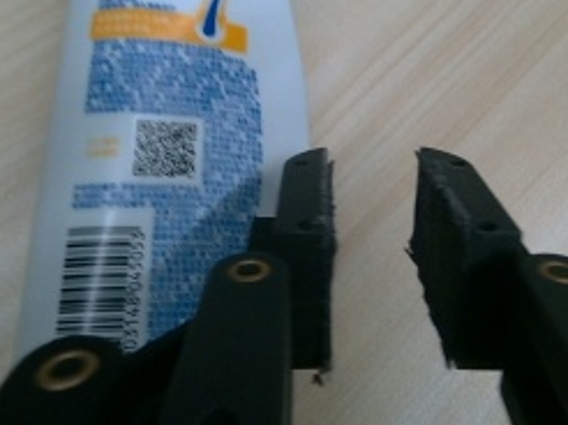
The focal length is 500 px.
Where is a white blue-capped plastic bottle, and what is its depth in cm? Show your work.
Position in the image: (178, 118)
Endpoints: (55, 105), (308, 145)
Span in pixels = sqrt((308 - 55)**2 + (145 - 105)**2) = 256 px
Real span ~ 5.7 cm
Depth = focal length * real span / span in pixels = 500 * 5.7 / 256 = 11.1 cm
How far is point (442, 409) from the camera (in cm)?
13.1
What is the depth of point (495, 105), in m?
0.163
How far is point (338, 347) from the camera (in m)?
0.132
